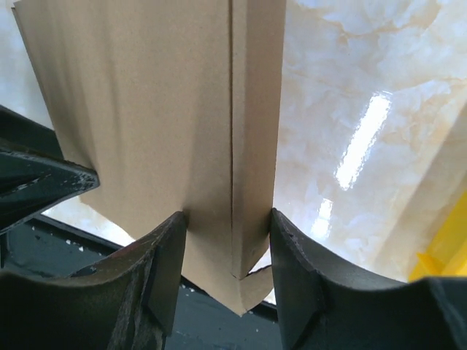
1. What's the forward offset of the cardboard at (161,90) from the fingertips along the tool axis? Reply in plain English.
3.6 centimeters from the fingertips.
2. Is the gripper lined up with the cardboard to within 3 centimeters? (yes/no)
No
